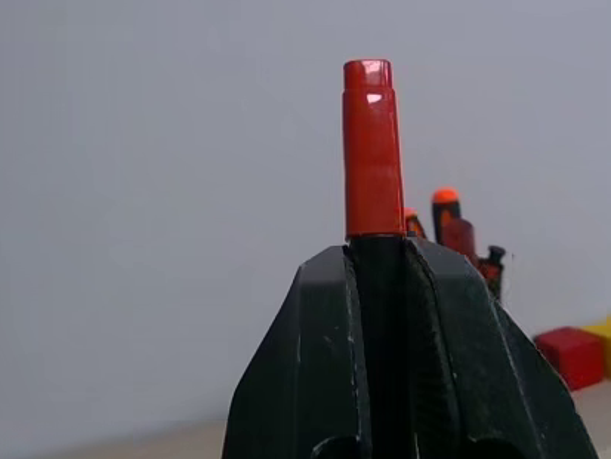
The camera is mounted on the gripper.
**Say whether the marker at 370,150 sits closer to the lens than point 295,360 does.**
no

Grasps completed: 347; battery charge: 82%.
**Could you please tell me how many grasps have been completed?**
347 grasps have been completed.

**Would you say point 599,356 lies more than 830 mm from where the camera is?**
no

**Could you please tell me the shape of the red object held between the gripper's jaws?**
It is a long, narrow cylinder with a slightly narrower top end.

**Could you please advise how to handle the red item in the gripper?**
Keep a steady, moderate grip on it so that it neither slips nor gets crushed.

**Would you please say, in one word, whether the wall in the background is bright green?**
No

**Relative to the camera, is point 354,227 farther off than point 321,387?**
yes

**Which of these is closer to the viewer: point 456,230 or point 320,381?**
point 320,381

